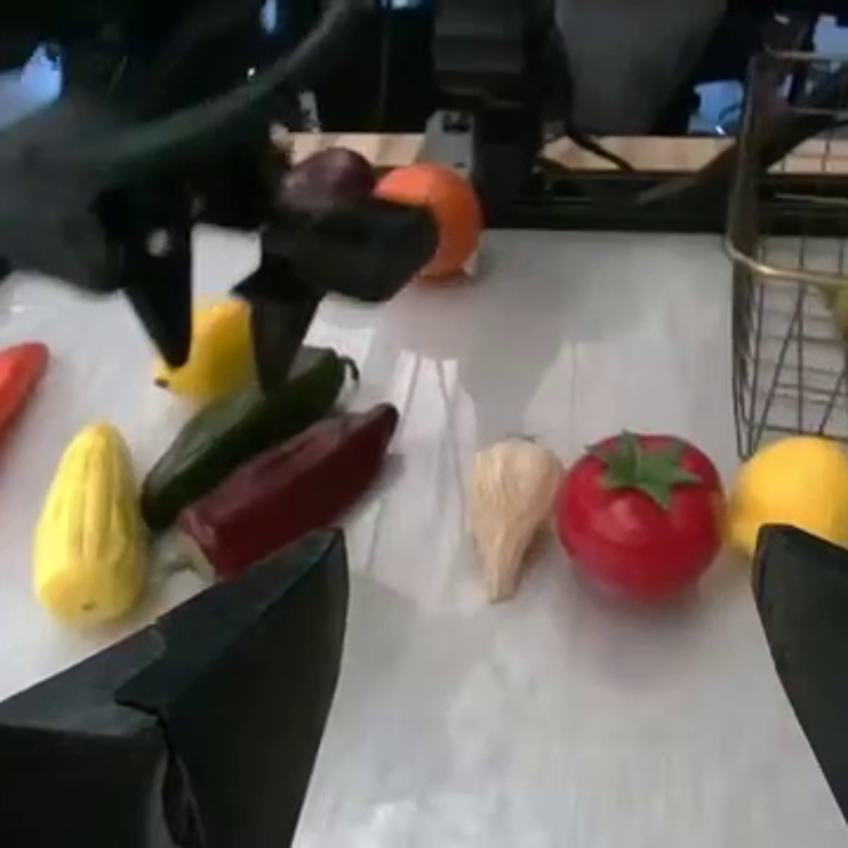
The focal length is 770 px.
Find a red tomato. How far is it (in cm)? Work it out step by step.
Location: (639, 495)
Edge pixels: (634, 598), (642, 436)
Span in the image = √((642 − 634)² + (598 − 436)²) = 162 px
Physical span ≈ 6.4 cm
Depth = focal length × physical span ÷ span in the image = 770 × 6.4 ÷ 162 = 30.4 cm
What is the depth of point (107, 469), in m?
0.350
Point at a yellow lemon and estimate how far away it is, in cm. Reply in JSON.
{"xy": [799, 484], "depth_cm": 31.3}
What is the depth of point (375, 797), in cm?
27.0
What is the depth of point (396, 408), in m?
0.426
